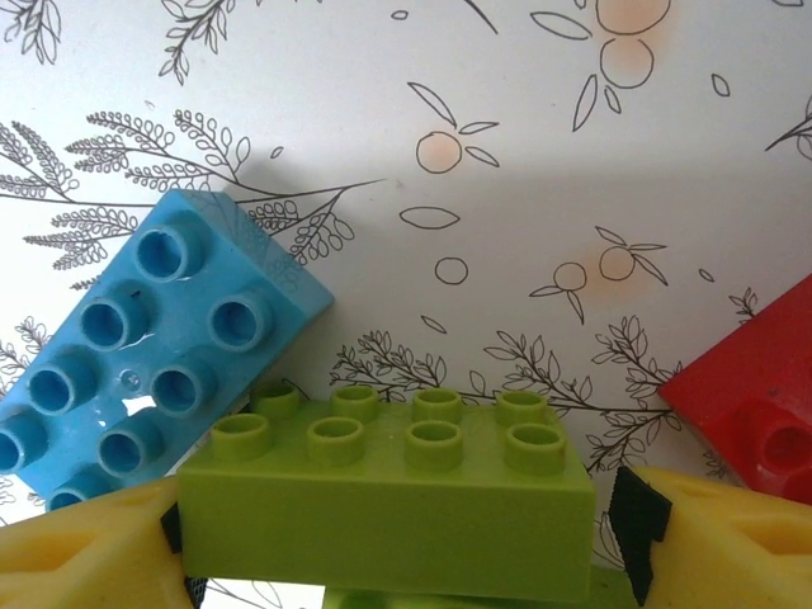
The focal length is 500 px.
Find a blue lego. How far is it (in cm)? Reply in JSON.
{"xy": [152, 343], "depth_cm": 8.7}
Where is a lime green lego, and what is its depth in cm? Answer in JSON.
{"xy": [381, 489], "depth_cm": 7.1}
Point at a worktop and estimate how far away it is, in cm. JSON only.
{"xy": [508, 152], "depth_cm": 9.3}
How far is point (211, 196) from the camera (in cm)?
9.2
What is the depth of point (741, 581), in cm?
6.1
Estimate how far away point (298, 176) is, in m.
0.10
